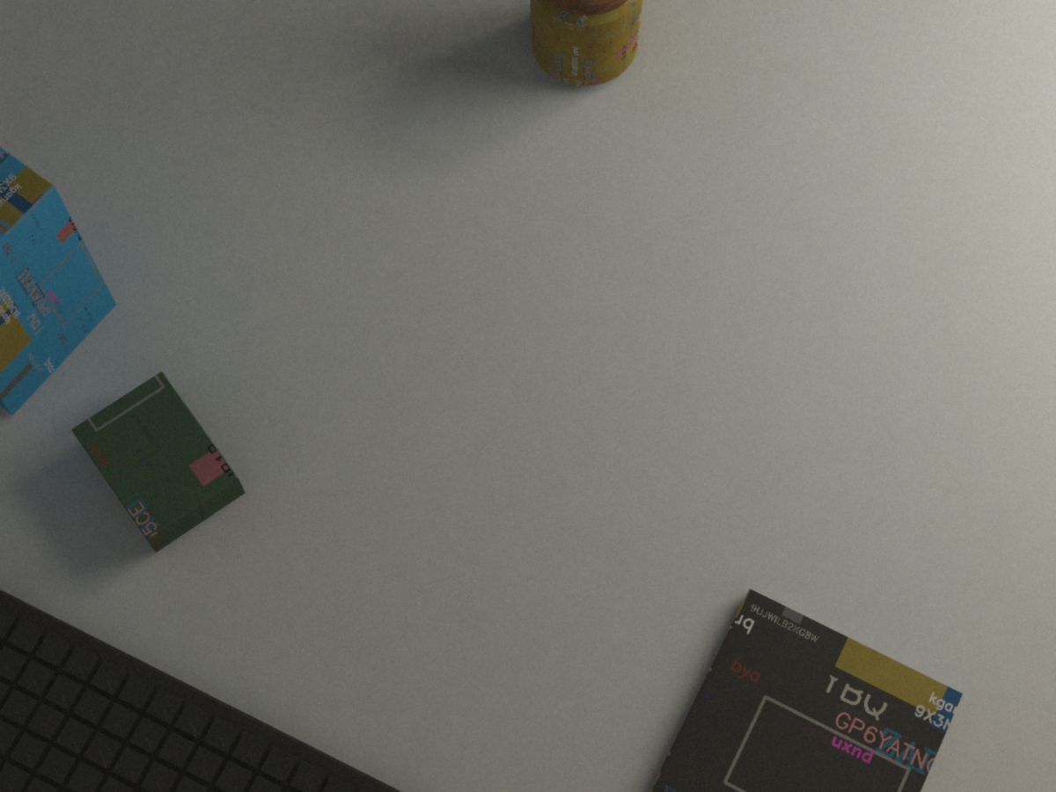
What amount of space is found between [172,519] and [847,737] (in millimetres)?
418

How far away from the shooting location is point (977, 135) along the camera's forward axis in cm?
116.7

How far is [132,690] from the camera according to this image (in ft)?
3.31

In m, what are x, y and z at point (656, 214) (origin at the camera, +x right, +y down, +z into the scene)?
(0.085, -0.120, 1.145)

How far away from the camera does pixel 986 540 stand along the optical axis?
1060mm

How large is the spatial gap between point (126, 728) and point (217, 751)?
0.06 meters

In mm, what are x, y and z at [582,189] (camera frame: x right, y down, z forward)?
(36, -137, 1152)

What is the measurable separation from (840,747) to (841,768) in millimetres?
12

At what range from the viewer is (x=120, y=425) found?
1059 millimetres

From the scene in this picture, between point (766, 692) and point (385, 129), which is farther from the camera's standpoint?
point (385, 129)

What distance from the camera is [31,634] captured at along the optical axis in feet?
3.35

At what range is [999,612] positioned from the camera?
1043 millimetres

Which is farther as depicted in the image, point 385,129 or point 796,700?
point 385,129

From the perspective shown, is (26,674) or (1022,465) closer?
(26,674)

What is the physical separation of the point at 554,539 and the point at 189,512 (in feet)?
0.73

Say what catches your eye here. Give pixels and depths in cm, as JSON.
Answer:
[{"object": "box", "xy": [158, 461], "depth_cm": 105.0}]

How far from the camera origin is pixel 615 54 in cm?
114.8

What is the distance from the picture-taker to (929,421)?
1.09 m
